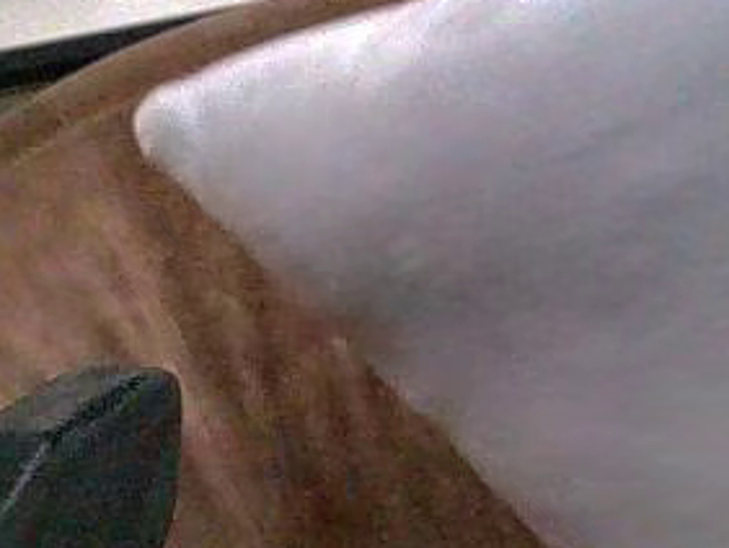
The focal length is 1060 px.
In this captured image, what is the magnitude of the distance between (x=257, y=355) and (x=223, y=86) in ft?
1.180

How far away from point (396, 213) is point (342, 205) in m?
0.013

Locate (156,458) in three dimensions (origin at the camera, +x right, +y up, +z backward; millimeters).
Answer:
(-19, -17, -99)

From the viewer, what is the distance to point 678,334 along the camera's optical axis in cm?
21.8

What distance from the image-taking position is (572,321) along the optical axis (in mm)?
226

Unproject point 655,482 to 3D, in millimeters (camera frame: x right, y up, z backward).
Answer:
(68, -49, -239)

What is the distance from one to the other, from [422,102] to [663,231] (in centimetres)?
5.5

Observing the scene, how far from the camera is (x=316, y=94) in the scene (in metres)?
0.229

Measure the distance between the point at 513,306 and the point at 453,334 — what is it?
0.019 meters

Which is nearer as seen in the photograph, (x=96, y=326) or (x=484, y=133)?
(x=484, y=133)

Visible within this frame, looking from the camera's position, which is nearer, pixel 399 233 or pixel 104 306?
pixel 399 233

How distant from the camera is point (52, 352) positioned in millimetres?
558

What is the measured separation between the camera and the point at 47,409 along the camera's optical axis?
0.279 ft

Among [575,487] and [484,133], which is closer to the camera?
[484,133]

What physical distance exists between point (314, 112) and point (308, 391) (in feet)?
1.247

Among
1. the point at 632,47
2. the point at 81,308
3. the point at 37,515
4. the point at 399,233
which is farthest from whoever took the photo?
the point at 81,308

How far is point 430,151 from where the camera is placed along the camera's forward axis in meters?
0.216

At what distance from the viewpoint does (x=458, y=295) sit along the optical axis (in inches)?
9.21

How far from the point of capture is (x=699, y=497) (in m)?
0.236

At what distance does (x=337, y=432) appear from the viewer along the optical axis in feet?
1.960

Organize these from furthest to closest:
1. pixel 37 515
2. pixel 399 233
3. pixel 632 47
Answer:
pixel 399 233 > pixel 632 47 > pixel 37 515

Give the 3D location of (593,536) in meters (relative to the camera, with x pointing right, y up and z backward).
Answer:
(0.058, -0.067, -0.261)

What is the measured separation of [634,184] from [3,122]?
0.510m
